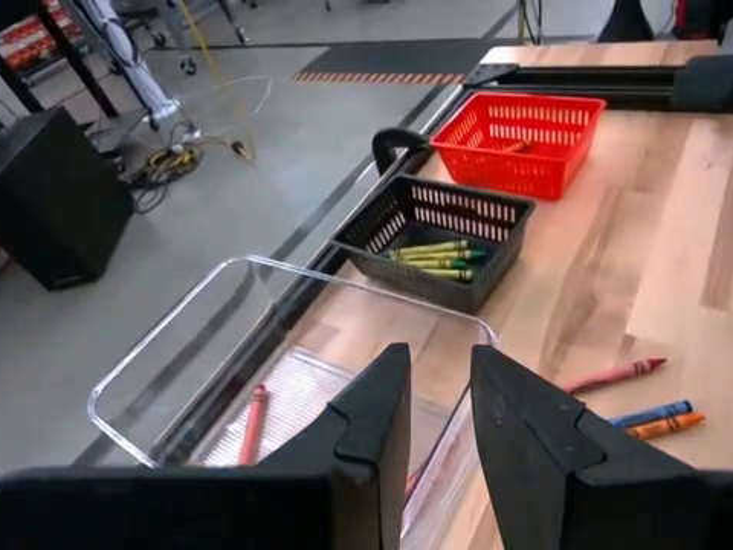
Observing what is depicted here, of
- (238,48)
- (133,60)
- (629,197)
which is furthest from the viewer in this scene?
(238,48)

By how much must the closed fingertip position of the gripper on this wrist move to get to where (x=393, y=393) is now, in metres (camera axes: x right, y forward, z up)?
(-0.013, -0.030, 0.001)

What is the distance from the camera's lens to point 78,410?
1.70 m

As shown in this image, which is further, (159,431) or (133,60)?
(133,60)

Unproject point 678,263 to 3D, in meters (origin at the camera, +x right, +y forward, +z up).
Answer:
(0.259, 0.392, 0.010)

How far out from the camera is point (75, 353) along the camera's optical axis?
1919 mm

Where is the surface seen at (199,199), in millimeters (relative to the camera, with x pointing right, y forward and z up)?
(-835, 2535, 379)

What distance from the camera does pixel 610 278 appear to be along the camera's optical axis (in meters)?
0.40

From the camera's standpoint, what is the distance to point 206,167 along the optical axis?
9.099 ft

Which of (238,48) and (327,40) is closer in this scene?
(327,40)

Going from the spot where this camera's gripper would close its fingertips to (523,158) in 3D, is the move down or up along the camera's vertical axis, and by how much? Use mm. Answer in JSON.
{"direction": "up", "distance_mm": 134}

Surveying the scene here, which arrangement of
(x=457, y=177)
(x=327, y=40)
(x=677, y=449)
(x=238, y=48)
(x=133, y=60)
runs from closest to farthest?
(x=677, y=449) < (x=457, y=177) < (x=133, y=60) < (x=327, y=40) < (x=238, y=48)

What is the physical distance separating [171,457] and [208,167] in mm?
2584

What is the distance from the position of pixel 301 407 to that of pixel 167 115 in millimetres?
3414

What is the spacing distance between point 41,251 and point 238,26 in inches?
127.72

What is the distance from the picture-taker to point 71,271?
2192mm

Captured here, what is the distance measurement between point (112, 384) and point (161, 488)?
353mm

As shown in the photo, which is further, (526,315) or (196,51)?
(196,51)

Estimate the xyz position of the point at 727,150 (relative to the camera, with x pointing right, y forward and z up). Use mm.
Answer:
(359, 468, 124)

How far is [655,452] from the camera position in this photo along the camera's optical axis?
2.36 inches

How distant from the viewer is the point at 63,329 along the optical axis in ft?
6.74

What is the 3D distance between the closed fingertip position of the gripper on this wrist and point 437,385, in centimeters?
28.2

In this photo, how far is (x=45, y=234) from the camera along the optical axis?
80.48 inches

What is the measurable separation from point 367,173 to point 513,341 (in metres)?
1.94

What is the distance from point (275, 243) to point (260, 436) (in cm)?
172.6

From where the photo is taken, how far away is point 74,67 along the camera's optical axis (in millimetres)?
3104

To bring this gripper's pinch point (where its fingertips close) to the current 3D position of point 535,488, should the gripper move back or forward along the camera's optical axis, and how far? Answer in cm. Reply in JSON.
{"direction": "back", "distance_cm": 4.3}
